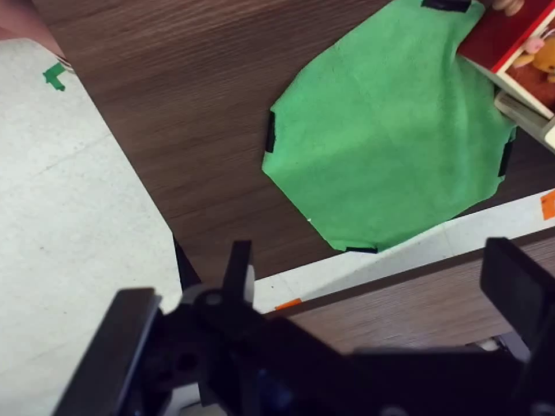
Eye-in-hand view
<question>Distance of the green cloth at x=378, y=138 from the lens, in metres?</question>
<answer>0.512 m</answer>
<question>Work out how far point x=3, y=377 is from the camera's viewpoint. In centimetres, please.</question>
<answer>185.7 cm</answer>
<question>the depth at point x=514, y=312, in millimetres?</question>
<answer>135 mm</answer>
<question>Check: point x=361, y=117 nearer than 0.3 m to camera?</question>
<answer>No</answer>
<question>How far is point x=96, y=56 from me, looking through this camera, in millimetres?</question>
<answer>444 mm</answer>
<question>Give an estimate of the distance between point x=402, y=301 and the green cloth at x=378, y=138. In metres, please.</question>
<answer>0.287 m</answer>
